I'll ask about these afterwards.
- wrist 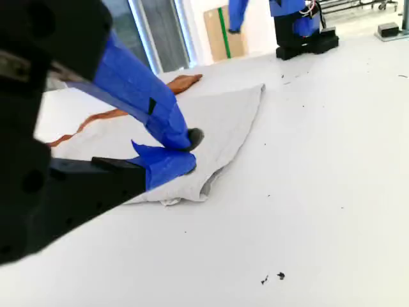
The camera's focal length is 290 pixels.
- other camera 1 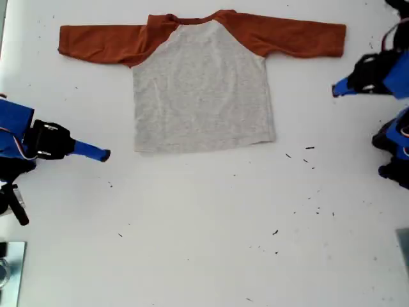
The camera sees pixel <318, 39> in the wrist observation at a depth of 577 mm.
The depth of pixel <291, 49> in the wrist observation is 592 mm.
